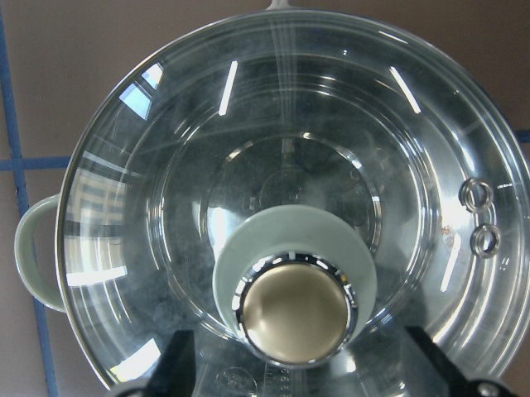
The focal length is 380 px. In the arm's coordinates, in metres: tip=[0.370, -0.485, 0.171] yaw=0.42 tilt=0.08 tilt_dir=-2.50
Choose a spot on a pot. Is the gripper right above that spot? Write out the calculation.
Pot: at (287, 146)
Going straight down, the gripper lands at: (296, 339)
Gap right in the picture ~ -0.006 m
Gap up in the picture ~ 0.083 m
Picture right, in the arm's axes = (cos(yaw), sin(yaw)) = (cos(0.42), sin(0.42)) = (0.913, 0.408)
Picture up, in the arm's axes = (-sin(yaw), cos(yaw)) = (-0.408, 0.913)
Move = gap right * picture right + gap up * picture up = -0.006 * (0.913, 0.408) + 0.083 * (-0.408, 0.913) = (-0.039, 0.073) m
Goal = tip + move = (0.370, -0.485) + (-0.039, 0.073) = (0.331, -0.412) m
Distance to move = sqrt((-0.039)**2 + 0.073**2) = 0.083 m
Lined up (within 0.02 m)? 0.083 >= 0.02, so no
